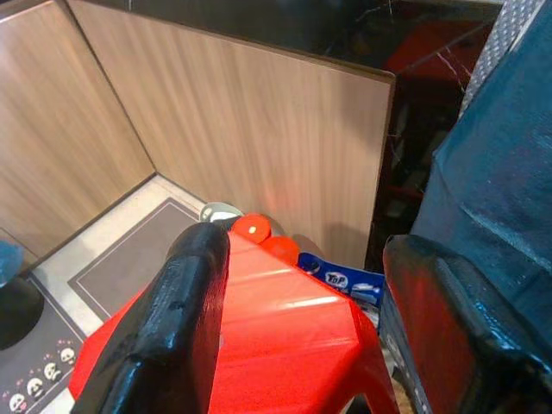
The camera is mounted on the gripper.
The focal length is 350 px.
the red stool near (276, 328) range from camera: 14.2 inches
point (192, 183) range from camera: 44.7 inches
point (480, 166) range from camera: 12.5 inches
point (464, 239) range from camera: 14.0 inches
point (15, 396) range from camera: 34.8 inches
